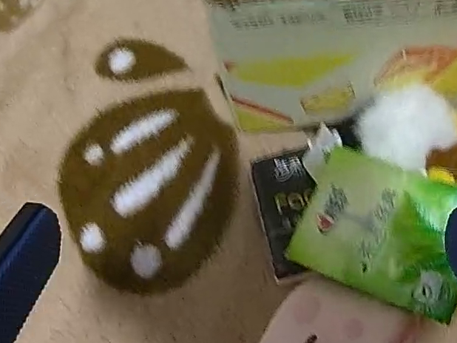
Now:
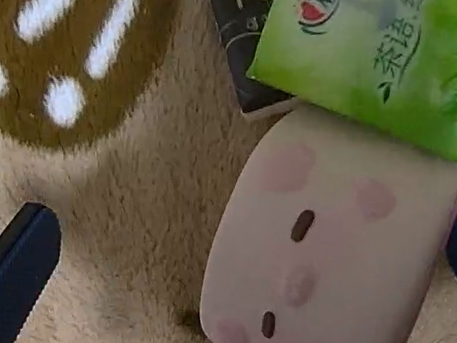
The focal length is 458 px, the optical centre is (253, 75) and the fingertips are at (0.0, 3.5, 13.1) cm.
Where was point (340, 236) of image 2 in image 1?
out of view
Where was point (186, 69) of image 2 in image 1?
[238, 247]
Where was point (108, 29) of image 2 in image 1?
[182, 215]
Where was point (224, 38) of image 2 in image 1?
[267, 230]
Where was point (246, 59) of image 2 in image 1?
[282, 246]
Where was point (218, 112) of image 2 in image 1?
[258, 277]
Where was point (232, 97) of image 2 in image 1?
[269, 268]
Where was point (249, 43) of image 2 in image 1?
[285, 237]
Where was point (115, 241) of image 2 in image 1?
out of view
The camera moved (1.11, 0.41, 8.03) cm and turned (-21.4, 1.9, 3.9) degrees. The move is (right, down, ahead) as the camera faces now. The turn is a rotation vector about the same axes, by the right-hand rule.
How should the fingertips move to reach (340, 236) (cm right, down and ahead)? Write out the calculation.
Match in image 1: out of view, so can't triangulate
Estimated depth ≈ 9.0 cm
Right of the camera ≈ 1.8 cm
Down from the camera ≈ 3.4 cm
Offset = (right, down, depth) - fingertips = (1.8, 3.4, 9.0) - (0.0, 3.5, 13.1) = (1.8, -0.1, -4.1) cm
Between the fingers? maybe
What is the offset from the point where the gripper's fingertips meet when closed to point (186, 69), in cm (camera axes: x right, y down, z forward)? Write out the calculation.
Match in image 1: (238, 247)
Lens distortion: small
With the camera's turn undone = (238, 247) rotated by (21.4, -1.9, -3.9) degrees = (229, 70)
Disparity in x = 229 - 186 = 43 px
Pixels from centre = 229 - 253 = -24 px
Depth = (focal length * move right - pixels from centre * move ahead) / disparity = (458 * 1.11 - (-24) * 8.03) / 43 = (508.38 - (-192.72)) / 43 = 701.1 / 43 = 16.3 cm
Right of the camera = (x - centre x) * depth / focal length = (186 - 253) * 16.3 / 458 = -2.4 cm
Down from the camera = (y - centre y) * depth / focal length = (69 - 75) * 16.3 / 458 = -0.2 cm
Offset = (right, down, depth) - fingertips = (-2.4, -0.2, 16.3) - (0.0, 3.5, 13.1) = (-2.4, -3.7, 3.2) cm
Between the fingers? no
